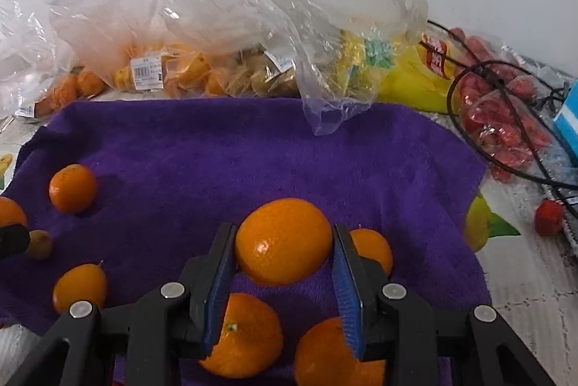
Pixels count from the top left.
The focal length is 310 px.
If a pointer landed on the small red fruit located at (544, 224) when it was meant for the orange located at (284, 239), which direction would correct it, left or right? Left.
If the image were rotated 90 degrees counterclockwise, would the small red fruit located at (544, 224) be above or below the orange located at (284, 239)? Above.
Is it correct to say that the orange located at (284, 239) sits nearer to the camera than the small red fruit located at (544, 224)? Yes.
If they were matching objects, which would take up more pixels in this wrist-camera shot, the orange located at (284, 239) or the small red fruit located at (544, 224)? The orange.
